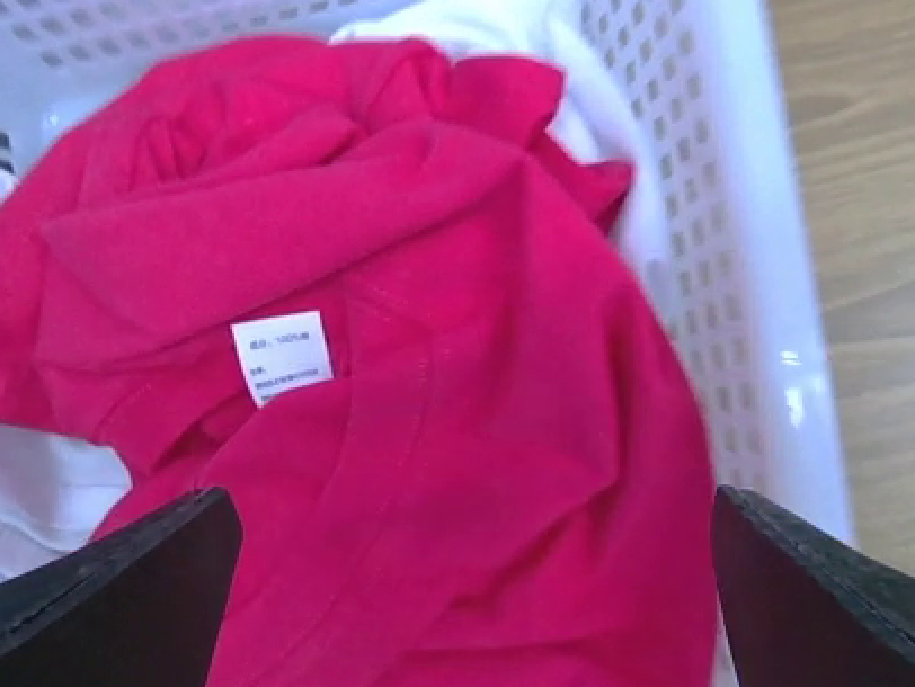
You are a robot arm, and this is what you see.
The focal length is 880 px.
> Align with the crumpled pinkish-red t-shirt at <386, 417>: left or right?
left
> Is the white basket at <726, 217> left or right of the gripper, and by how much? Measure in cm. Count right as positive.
5.4
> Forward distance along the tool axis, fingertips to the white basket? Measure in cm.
7.2
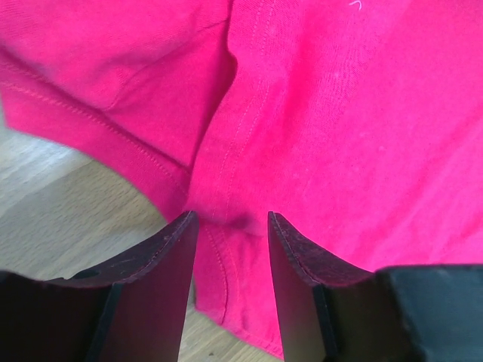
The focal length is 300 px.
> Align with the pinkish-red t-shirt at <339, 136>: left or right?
right
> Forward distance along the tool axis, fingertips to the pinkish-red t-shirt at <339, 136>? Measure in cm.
6.5
